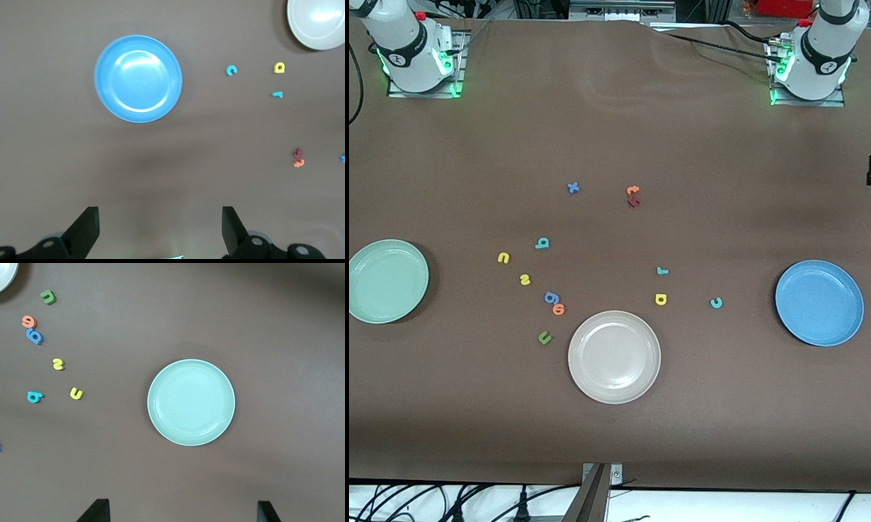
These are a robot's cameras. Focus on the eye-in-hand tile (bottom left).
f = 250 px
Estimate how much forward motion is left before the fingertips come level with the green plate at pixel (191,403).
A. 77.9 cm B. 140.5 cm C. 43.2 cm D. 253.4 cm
C

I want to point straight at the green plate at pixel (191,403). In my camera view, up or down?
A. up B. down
A

